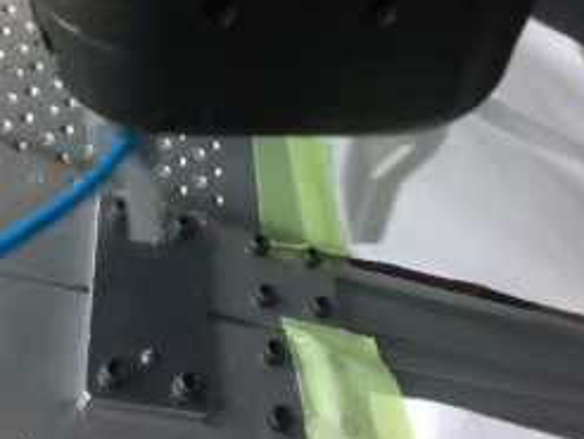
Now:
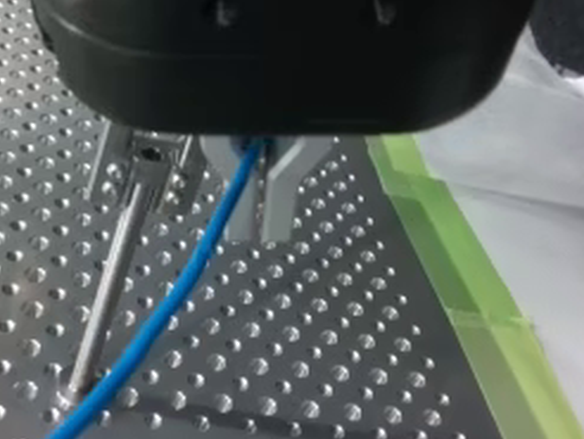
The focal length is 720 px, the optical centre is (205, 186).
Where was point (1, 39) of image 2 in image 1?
out of view
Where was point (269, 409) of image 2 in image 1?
[44, 140]
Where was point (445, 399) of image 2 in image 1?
[218, 173]
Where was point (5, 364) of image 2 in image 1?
out of view
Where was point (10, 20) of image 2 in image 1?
out of view
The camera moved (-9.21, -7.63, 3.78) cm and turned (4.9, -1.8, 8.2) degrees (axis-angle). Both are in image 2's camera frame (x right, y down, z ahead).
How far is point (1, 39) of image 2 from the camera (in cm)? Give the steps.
Match in image 1: out of view, so can't triangulate
Depth by eye ≈ 46.4 cm
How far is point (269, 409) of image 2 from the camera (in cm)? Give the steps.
Match in image 1: (44, 140)
Lens distortion: small
Corrected for the turn = (44, 140) rotated by (-4.9, 1.8, -8.2) degrees = (67, 223)
Shift in x = 67 - 269 = -202 px
Pixels from centre = 67 - 205 = -138 px
Depth = (focal length × move right - pixels from centre × move ahead) / shift = (720 × (-9.21) - (-138) × 3.78) / (-202) = (-6631.2 - (-521.64)) / (-202) = -6109.56 / (-202) = 30.2 cm
